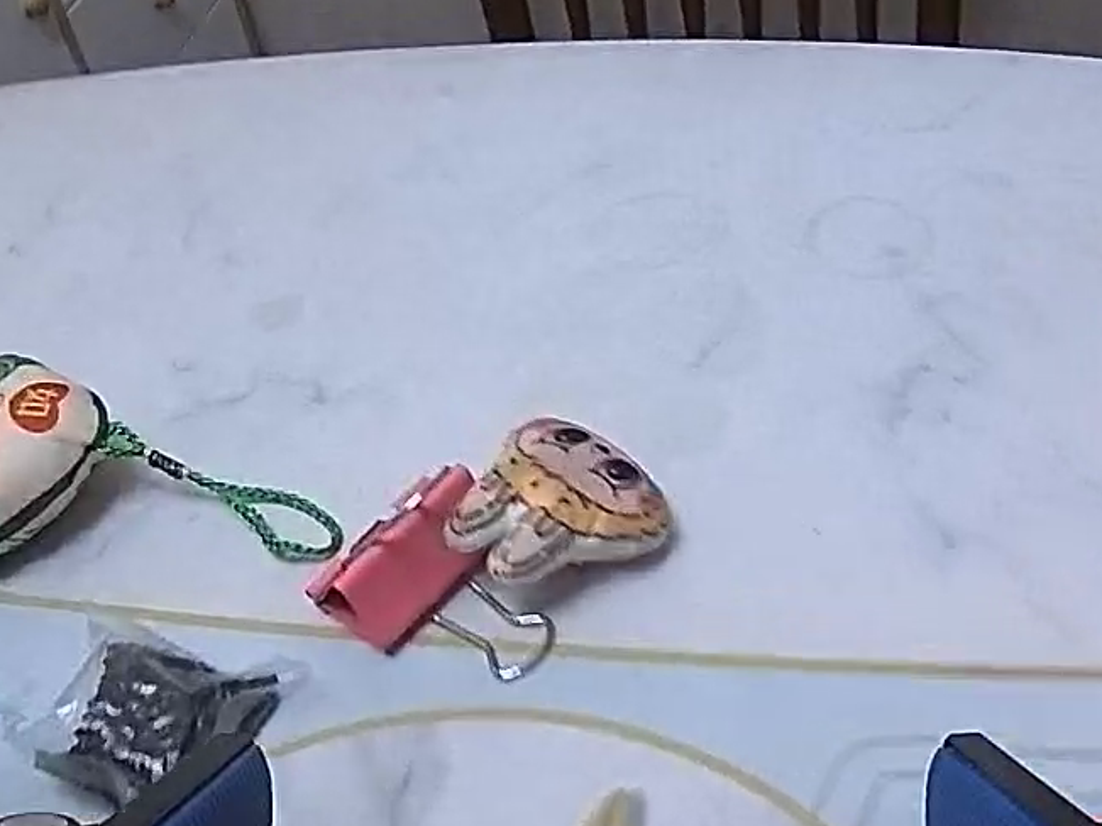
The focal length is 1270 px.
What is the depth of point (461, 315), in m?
0.428
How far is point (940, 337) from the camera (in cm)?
38.9
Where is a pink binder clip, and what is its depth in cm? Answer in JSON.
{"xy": [402, 572], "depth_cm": 33.6}
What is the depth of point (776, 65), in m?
0.504
